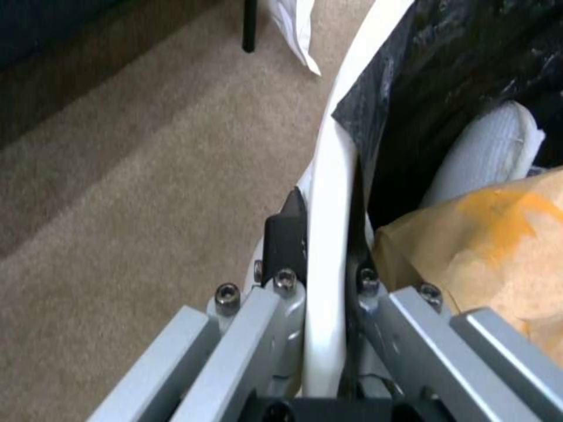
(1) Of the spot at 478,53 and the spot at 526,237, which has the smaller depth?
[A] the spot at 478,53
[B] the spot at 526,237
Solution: B
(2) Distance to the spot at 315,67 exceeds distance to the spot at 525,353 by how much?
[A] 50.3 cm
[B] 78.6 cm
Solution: A
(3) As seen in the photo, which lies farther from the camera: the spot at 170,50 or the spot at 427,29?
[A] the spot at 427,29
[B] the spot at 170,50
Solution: B
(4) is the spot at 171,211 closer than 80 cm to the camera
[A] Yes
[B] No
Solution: A
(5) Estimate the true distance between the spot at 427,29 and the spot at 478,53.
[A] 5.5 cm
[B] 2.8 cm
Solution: A
